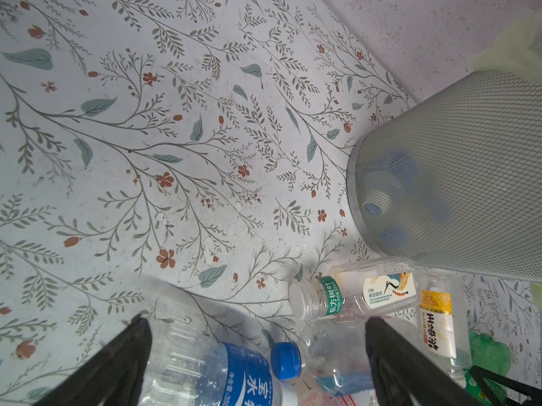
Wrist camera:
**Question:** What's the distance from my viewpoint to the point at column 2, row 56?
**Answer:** 18.5 cm

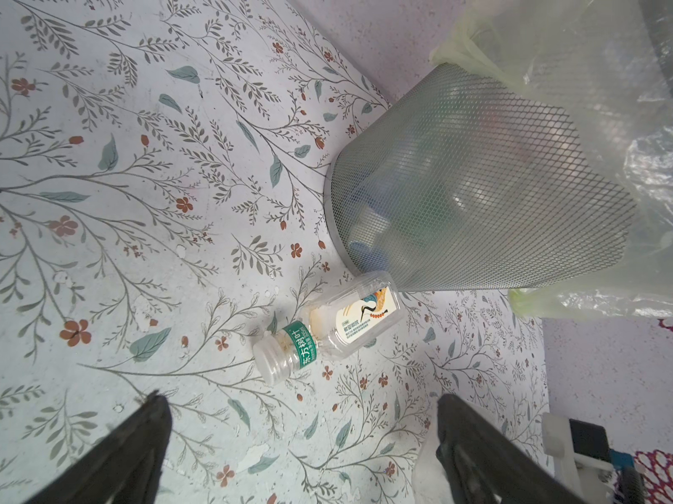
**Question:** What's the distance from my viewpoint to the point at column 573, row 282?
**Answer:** 22.7 cm

